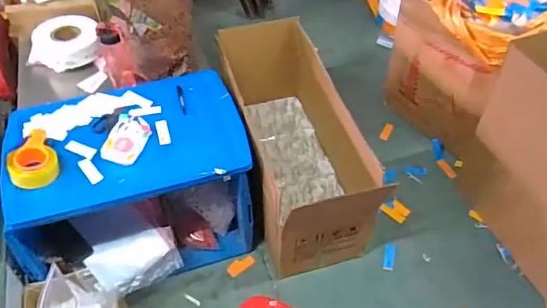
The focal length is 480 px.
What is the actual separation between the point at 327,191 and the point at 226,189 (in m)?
0.376

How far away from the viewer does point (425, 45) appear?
1.818 m

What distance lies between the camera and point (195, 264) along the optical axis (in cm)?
155.4

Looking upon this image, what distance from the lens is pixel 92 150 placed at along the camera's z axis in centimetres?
132.6

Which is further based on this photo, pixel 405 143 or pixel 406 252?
pixel 405 143

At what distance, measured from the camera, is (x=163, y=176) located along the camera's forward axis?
1286mm

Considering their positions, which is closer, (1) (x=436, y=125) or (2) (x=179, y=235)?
(2) (x=179, y=235)

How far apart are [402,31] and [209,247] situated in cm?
110.2

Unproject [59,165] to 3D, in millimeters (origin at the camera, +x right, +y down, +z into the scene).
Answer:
(-578, 31, 1293)

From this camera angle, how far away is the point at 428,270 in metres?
1.576

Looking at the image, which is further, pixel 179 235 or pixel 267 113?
pixel 267 113

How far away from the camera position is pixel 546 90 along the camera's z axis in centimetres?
145.9

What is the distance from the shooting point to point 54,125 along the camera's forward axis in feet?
4.613

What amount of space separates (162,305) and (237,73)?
3.316 ft

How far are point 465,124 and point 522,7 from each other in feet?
1.469

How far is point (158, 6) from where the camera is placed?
1.661 metres

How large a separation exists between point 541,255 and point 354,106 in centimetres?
99.5

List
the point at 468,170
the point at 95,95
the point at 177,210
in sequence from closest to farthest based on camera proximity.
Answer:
the point at 95,95, the point at 177,210, the point at 468,170

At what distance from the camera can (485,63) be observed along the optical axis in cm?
161.3

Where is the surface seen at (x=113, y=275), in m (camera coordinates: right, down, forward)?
(-0.441, 0.334, 1.317)

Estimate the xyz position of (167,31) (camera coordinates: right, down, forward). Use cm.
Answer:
(-32.3, -37.5, 146.0)

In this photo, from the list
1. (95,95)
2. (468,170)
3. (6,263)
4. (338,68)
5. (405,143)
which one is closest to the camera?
(6,263)

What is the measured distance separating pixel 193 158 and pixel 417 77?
103.7cm
